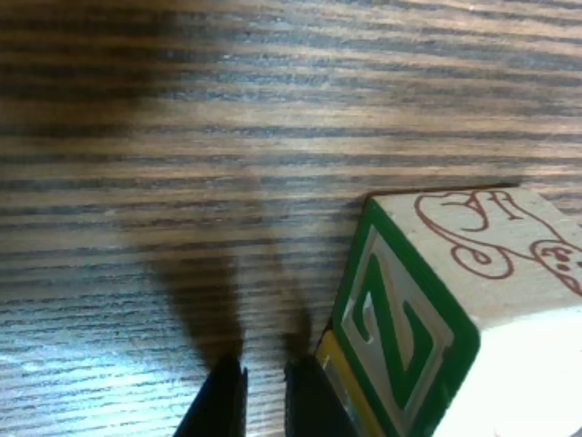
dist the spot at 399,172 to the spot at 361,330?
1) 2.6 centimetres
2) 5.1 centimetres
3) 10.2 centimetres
1

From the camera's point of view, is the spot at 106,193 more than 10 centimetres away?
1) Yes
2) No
2

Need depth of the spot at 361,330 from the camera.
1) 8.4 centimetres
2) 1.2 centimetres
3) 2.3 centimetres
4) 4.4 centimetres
1

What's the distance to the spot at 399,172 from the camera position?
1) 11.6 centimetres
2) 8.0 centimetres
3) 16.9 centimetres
2

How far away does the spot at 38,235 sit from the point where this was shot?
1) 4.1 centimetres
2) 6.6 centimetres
2

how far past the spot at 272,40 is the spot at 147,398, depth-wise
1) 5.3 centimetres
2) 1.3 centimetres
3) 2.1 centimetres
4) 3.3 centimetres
4

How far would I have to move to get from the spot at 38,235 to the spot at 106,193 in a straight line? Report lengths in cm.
1.1 centimetres

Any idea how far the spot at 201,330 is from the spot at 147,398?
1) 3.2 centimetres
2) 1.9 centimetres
2

